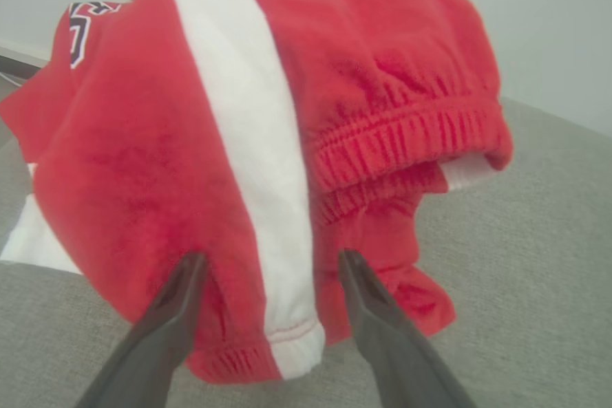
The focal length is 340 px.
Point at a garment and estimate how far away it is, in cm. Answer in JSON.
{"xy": [133, 180], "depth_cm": 8.6}
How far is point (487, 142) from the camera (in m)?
0.091
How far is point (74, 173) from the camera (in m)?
0.084
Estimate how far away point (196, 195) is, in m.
0.084
